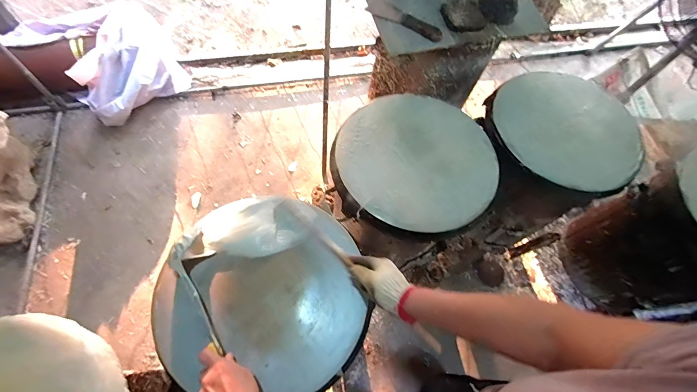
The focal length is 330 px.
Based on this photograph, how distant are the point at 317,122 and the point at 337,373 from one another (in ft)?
4.764

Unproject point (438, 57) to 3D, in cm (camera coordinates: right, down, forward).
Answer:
(25.6, -39.5, 93.7)

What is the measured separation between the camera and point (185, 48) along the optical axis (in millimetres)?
2203

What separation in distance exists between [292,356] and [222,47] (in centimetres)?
226.8

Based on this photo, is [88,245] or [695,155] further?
[88,245]

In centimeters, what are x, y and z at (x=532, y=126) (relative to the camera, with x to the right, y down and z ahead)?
(49.4, -18.8, 88.1)

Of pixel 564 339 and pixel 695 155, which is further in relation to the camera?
pixel 695 155

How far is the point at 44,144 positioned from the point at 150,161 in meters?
0.635

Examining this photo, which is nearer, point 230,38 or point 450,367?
point 450,367

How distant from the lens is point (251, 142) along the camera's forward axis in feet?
5.870

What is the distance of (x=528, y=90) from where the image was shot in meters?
0.926

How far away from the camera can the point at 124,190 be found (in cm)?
163.0

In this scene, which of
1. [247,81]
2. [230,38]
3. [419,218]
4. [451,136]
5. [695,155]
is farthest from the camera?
[230,38]

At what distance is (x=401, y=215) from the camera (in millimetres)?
736

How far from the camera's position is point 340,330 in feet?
2.032

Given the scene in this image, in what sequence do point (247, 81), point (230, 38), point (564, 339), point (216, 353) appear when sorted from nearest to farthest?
1. point (564, 339)
2. point (216, 353)
3. point (247, 81)
4. point (230, 38)

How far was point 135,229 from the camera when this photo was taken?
5.103 ft

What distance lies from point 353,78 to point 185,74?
1002 millimetres

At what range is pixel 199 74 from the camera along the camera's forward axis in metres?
1.980

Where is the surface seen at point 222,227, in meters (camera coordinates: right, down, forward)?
(-0.256, 0.064, 0.668)

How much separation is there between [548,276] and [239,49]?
2305 millimetres

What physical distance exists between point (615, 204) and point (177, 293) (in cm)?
132.1

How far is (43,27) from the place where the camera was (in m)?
1.709
